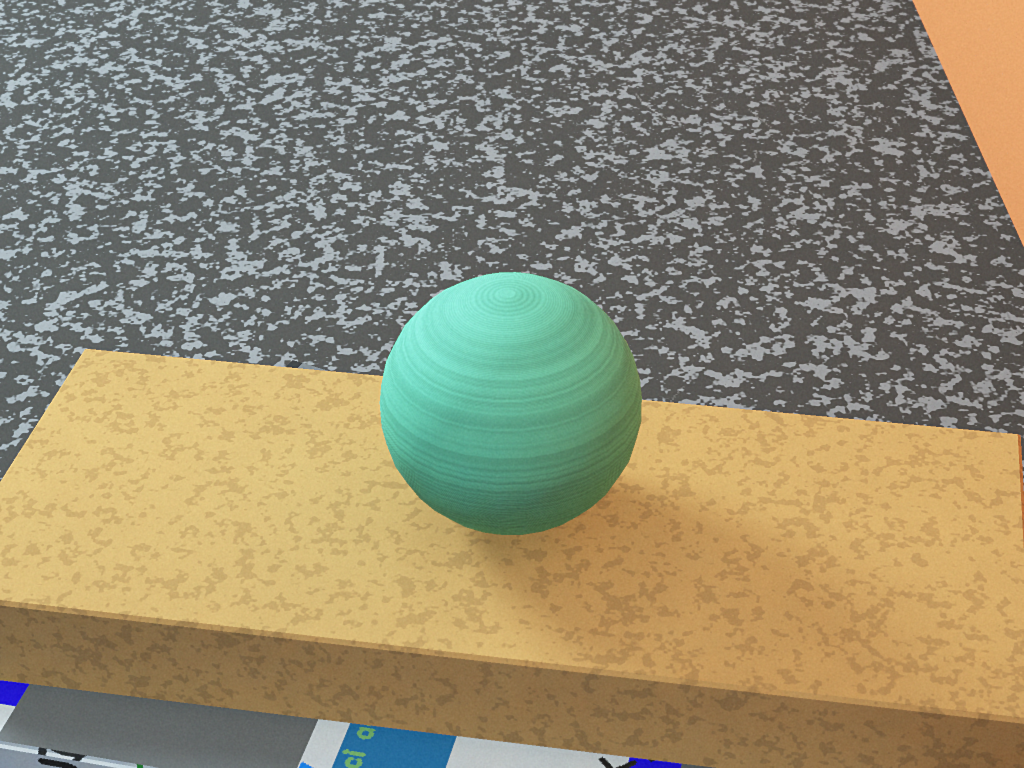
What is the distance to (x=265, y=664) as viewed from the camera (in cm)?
38.3

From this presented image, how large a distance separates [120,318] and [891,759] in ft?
1.161

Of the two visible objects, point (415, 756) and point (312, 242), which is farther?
point (312, 242)

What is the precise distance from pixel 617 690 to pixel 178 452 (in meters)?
0.121

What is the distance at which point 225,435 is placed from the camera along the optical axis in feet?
1.413

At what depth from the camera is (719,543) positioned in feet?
1.302

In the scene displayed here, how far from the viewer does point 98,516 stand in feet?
1.340

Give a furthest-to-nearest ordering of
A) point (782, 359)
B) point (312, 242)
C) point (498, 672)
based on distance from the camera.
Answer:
point (312, 242)
point (782, 359)
point (498, 672)

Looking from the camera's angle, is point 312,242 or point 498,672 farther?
point 312,242

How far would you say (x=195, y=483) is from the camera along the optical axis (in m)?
0.417

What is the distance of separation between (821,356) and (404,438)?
26.4 centimetres

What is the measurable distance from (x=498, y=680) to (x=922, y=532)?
0.319ft

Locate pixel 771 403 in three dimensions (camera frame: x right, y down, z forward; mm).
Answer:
(82, 6, 590)

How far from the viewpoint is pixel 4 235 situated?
683 millimetres

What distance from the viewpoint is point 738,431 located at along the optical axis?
0.428 m

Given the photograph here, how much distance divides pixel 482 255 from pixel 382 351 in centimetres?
6.7

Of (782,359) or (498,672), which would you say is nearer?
(498,672)

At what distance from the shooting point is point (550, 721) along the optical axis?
0.377 meters

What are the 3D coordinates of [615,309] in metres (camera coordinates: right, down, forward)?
(0.035, -0.025, 0.635)

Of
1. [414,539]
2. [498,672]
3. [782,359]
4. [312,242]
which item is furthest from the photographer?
[312,242]

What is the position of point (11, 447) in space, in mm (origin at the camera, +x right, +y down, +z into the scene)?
(-155, 20, 580)

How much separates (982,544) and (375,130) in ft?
1.318

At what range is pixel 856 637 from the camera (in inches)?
14.68
